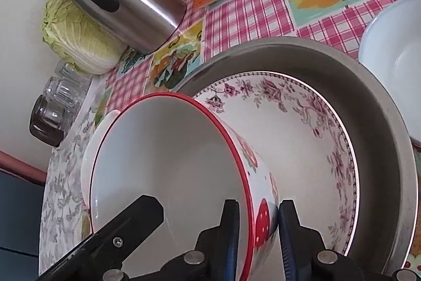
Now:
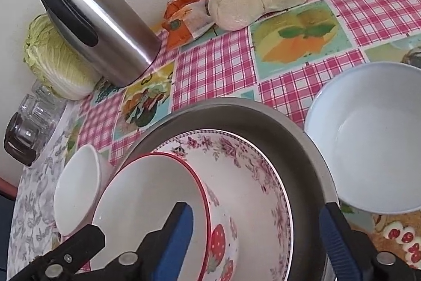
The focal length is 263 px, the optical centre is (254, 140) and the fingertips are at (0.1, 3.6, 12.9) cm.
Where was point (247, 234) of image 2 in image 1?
[298, 188]
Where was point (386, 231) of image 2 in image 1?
out of view
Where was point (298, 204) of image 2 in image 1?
[359, 144]
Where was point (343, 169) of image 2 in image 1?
[404, 106]
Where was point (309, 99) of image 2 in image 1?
[353, 41]
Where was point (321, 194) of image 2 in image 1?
[387, 129]
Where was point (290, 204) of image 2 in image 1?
[352, 143]
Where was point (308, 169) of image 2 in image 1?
[369, 103]
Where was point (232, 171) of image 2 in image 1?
[277, 118]
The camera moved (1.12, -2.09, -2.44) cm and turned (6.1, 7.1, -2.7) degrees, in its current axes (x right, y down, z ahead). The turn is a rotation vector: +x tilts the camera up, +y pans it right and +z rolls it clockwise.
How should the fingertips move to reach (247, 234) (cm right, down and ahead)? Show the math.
Same point in image 1: (298, 188)
Lens distortion: small
With the camera's turn undone = (298, 188) rotated by (-6.1, -7.1, 2.7) degrees = (263, 218)
Shift in x = 263 − 247 = 16 px
Pixels from centre = 263 − 254 = 9 px
Depth = (focal length × move right − pixels from centre × move ahead) ÷ shift = (263 × 1.12 − 9 × (-2.44)) ÷ 16 = (294.56 − (-21.96)) ÷ 16 = 316.52 ÷ 16 = 19.8 cm
Right of the camera ≈ -0.5 cm
Down from the camera ≈ 7.4 cm
Offset = (right, down, depth) − fingertips = (-0.5, 7.4, 19.8) − (0.1, 3.6, 12.9) = (-0.6, 3.8, 6.9) cm
Between the fingers? no
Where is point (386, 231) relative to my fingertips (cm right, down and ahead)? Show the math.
Same point in image 1: out of view, so can't triangulate
Depth ≈ 17.3 cm
Right of the camera ≈ 10.0 cm
Down from the camera ≈ 6.9 cm
Offset = (right, down, depth) − fingertips = (10.0, 6.9, 17.3) − (0.1, 3.6, 12.9) = (9.9, 3.3, 4.4) cm
Between the fingers? no
